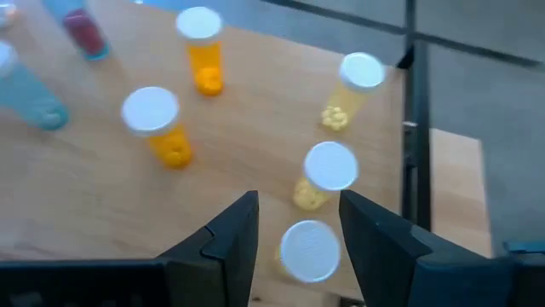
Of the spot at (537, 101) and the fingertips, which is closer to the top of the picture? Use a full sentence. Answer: The spot at (537, 101) is closer to the top edge than the fingertips.
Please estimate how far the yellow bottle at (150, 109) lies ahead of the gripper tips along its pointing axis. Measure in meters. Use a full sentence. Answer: For the fingertips to be even with the yellow bottle at (150, 109), the arm must advance 0.043 m.
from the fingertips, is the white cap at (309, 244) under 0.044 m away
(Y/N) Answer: Y
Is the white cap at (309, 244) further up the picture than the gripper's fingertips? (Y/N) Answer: N.
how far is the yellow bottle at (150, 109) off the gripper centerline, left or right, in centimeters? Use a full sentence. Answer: To line the gripper up with the yellow bottle at (150, 109), it needs to move 7.6 cm to the left.
